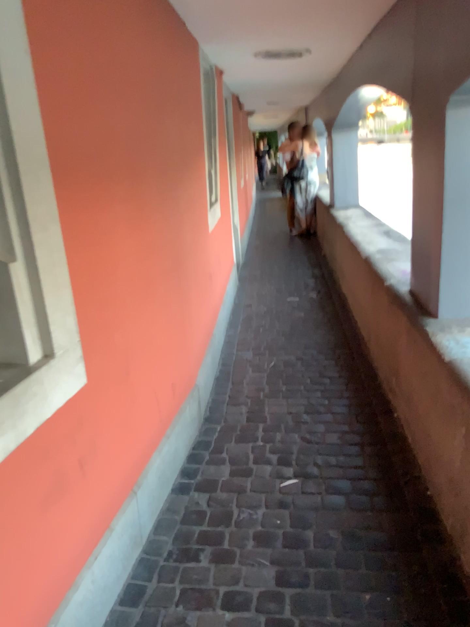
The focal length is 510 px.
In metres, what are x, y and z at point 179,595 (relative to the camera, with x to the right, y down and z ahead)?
(-0.18, 0.92, 1.63)

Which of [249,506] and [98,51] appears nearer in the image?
[98,51]

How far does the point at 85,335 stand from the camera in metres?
1.49

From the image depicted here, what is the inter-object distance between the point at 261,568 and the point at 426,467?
0.73 metres

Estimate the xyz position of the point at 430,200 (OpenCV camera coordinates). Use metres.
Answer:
(0.79, -0.43, 2.07)

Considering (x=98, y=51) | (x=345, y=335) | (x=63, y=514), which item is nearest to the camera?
(x=63, y=514)

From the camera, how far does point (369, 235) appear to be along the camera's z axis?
13.8 feet

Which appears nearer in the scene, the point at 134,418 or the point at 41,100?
the point at 41,100

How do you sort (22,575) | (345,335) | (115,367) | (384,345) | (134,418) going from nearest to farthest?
(22,575), (115,367), (134,418), (384,345), (345,335)

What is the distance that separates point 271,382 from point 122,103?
186cm

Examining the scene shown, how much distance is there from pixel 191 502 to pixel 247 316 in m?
2.40

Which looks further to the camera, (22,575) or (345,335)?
(345,335)

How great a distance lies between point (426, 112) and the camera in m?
2.00

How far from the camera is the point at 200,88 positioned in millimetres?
3279

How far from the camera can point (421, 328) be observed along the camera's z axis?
2113 mm

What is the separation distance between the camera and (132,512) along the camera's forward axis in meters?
1.76

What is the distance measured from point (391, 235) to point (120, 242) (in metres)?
2.88

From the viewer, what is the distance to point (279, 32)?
9.33 ft

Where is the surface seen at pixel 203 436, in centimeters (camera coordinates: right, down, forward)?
(-15, 64, 253)

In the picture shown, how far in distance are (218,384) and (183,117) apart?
1.50m

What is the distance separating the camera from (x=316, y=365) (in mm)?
3275

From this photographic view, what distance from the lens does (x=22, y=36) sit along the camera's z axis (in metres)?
1.17

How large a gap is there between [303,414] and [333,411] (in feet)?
0.50
